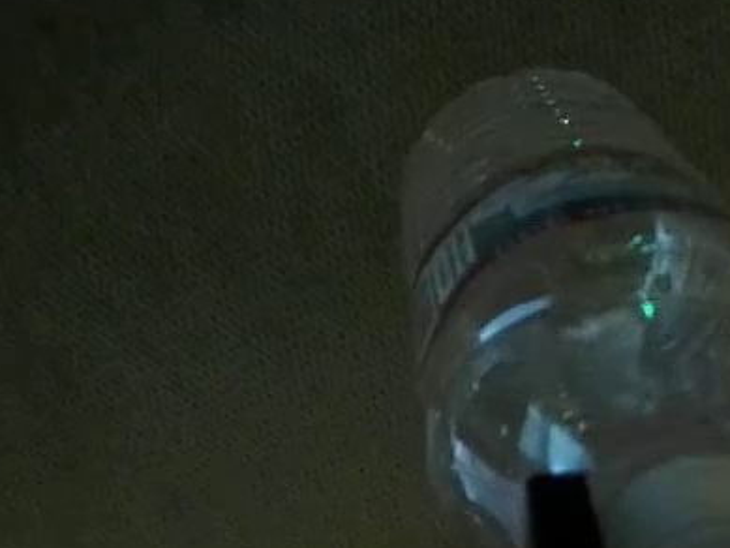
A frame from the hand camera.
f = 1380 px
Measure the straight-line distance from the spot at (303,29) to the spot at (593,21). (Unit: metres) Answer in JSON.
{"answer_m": 0.085}
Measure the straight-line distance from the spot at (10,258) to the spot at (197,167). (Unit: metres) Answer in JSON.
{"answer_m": 0.066}
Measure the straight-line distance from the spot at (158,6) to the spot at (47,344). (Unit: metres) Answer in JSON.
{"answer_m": 0.109}
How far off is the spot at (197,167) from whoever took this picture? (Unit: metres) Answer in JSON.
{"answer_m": 0.421}
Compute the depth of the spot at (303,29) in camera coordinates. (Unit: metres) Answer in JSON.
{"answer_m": 0.416}
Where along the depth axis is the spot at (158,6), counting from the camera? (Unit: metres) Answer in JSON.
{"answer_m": 0.432}
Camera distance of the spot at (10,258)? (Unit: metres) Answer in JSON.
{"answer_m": 0.433}
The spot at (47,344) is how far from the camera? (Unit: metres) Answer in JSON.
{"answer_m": 0.435}
